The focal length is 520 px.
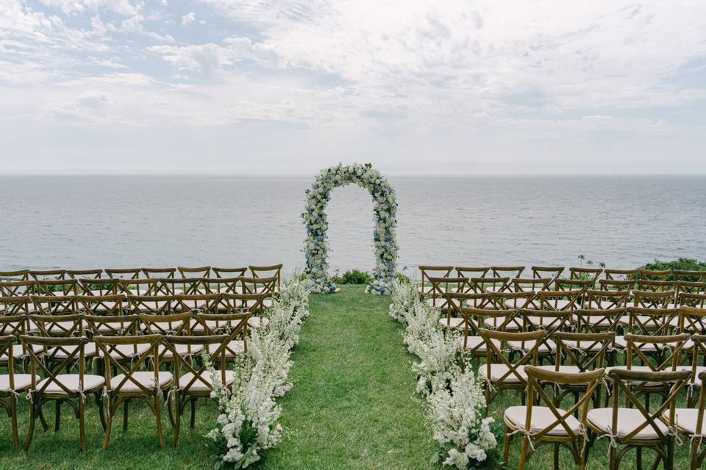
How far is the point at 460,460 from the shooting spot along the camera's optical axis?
4.59 m

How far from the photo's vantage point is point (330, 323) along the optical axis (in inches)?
391

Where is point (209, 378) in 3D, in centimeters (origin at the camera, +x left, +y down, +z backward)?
(150, 151, -543)

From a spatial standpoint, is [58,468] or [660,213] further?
[660,213]

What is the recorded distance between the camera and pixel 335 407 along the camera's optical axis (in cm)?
608

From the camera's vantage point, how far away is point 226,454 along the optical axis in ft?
15.4

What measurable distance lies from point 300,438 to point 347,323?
4.66 meters

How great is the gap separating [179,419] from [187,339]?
1036 mm

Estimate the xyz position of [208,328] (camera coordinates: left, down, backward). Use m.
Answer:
(1.71, 1.11, -6.15)

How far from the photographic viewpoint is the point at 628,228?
51406mm

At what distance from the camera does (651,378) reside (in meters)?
3.95

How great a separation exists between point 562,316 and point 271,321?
4000 mm

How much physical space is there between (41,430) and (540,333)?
5.28 metres

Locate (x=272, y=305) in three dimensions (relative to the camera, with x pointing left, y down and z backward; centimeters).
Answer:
(135, 119, -871)

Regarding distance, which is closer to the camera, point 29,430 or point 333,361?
point 29,430

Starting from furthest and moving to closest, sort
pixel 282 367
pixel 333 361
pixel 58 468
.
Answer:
pixel 333 361
pixel 282 367
pixel 58 468

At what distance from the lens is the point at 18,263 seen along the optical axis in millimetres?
32375

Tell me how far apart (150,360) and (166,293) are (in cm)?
240

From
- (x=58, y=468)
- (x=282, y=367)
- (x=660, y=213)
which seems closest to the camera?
(x=58, y=468)

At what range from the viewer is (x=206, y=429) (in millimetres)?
5578

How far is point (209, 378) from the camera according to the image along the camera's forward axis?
5430mm

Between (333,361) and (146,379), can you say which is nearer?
(146,379)

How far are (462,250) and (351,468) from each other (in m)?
32.9
